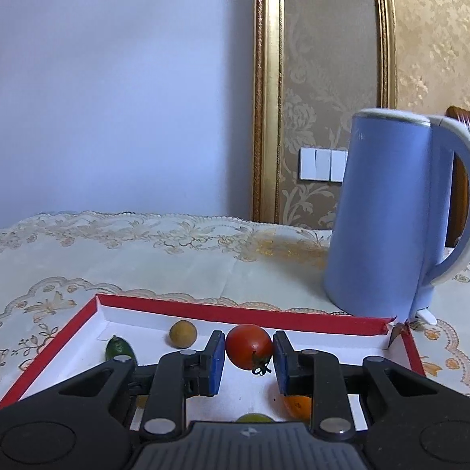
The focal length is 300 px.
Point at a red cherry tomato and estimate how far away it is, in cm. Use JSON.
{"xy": [248, 343], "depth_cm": 13.1}
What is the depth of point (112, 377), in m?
0.076
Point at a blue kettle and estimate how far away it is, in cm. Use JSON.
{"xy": [383, 269], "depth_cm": 29.2}
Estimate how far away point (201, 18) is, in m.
0.666
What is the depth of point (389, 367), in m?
0.082
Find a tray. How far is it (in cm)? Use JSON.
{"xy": [141, 320], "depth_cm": 29.8}
